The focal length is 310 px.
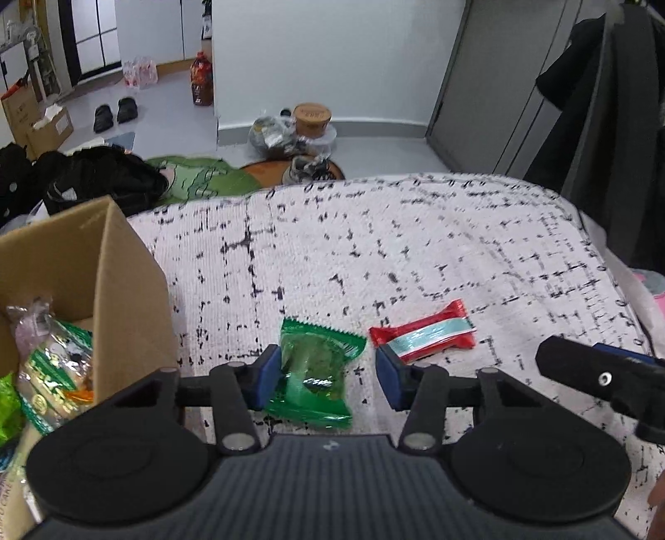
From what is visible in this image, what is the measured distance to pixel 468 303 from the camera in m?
0.21

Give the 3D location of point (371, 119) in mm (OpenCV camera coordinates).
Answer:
(174, -658, 1166)

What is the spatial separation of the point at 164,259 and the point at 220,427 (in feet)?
0.62

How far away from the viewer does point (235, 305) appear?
0.663 ft

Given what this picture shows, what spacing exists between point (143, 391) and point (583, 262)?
1.174 ft

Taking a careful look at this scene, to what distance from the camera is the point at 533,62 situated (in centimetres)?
61.4

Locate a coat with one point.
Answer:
[602,123]

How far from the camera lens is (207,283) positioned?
209 millimetres

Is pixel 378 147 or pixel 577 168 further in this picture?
pixel 378 147

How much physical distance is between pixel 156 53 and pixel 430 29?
1.79 metres

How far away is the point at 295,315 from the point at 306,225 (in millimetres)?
79

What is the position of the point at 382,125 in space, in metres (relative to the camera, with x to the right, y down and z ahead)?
(0.226, -0.646, 1.189)

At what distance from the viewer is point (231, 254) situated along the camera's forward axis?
0.22 metres

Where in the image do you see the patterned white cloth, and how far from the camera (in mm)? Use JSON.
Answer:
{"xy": [415, 249], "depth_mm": 235}

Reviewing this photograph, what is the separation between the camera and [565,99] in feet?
1.20

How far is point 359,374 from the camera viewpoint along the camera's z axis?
0.595 feet

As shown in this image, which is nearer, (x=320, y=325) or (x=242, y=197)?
(x=320, y=325)

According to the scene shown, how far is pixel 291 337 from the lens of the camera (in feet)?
0.57

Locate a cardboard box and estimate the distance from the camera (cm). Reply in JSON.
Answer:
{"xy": [82, 290], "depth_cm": 15.5}

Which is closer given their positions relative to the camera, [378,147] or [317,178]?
[317,178]

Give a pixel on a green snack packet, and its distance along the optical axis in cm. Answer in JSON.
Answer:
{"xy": [314, 370], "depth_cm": 15.3}
